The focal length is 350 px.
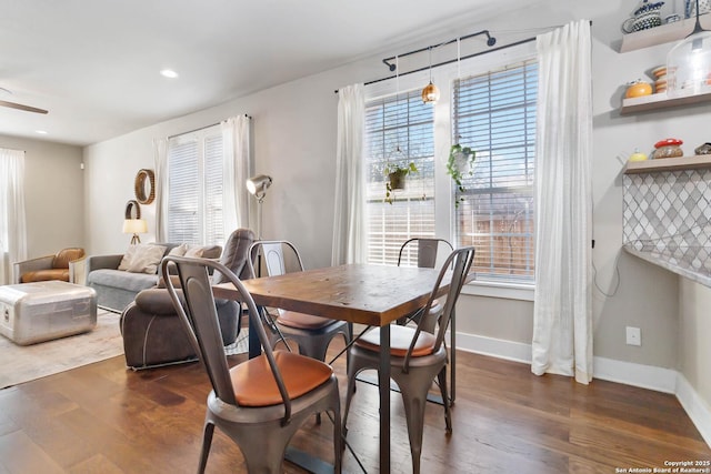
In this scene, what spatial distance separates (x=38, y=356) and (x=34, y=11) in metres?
2.72

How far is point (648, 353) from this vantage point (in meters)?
2.30

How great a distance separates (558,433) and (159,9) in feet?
12.6

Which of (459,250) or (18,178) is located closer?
(459,250)

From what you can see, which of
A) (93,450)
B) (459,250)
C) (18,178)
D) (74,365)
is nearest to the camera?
(459,250)

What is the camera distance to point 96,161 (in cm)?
669

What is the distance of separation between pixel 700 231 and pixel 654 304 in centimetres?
52

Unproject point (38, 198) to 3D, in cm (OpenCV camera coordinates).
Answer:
(-577, -71, 636)

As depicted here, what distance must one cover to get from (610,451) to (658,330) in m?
1.10

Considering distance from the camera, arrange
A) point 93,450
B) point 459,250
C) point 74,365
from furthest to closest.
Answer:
point 74,365 → point 93,450 → point 459,250

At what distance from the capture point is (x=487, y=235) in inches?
114

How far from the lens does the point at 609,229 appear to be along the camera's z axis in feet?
7.89

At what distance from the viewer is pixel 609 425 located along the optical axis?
1.83 meters

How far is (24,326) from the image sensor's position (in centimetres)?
311

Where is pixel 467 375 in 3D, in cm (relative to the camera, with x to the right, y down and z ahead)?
(80, 99, 249)

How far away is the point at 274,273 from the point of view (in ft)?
8.35

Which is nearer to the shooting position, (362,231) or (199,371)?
(199,371)

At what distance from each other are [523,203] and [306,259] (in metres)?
2.27

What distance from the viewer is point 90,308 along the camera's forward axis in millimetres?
3484

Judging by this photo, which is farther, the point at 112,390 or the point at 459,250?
the point at 112,390

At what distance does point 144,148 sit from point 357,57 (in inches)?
166

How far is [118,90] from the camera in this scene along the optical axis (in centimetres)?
421

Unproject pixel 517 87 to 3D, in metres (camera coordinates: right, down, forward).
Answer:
(1.27, -1.18, 2.74)
